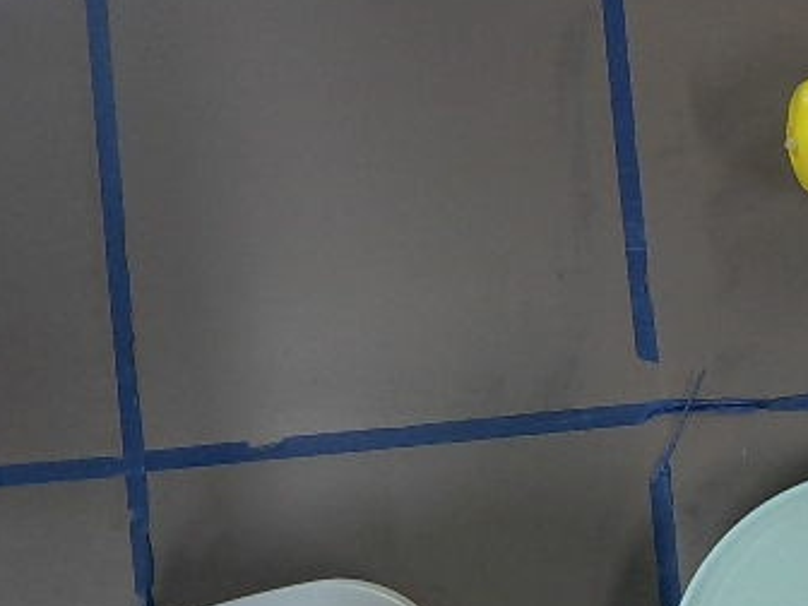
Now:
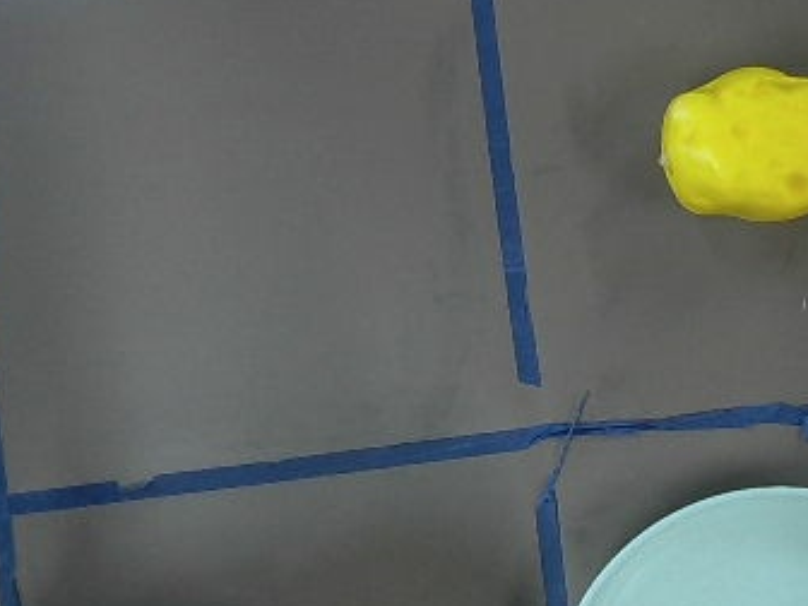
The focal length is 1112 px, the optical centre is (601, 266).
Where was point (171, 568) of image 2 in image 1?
[297, 527]
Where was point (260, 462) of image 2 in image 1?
[385, 428]
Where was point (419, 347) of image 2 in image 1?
[541, 321]
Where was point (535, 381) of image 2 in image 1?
[652, 357]
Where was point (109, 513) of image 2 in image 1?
[239, 472]
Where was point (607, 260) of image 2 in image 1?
[726, 242]
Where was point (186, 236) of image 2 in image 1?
[321, 208]
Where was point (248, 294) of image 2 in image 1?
[379, 265]
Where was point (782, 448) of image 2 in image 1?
out of view
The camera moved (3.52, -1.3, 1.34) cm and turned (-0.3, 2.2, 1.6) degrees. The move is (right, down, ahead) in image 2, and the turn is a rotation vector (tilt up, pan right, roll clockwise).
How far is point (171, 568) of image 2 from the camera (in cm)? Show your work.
Match in image 1: (297, 527)
Lens distortion: small
With the camera's turn undone = (297, 527) rotated by (0.3, -2.2, -1.6) degrees = (258, 533)
Parallax in x = 258 - 171 = 87 px
Pixels from centre = 258 - 601 = -343 px
Depth = (focal length × move right - pixels from centre × move ahead) / parallax = (1112 × 3.52 - (-343) × 1.34) / 87 = (3914.24 - (-459.62)) / 87 = 4373.86 / 87 = 50.3 cm
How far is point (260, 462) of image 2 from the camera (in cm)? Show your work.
Match in image 1: (385, 428)
Lens distortion: small
With the camera's turn undone = (385, 428) rotated by (0.3, -2.2, -1.6) degrees = (345, 430)
Parallax in x = 345 - 260 = 85 px
Pixels from centre = 345 - 601 = -256 px
Depth = (focal length × move right - pixels from centre × move ahead) / parallax = (1112 × 3.52 - (-256) × 1.34) / 85 = (3914.24 - (-343.04)) / 85 = 4257.28 / 85 = 50.1 cm
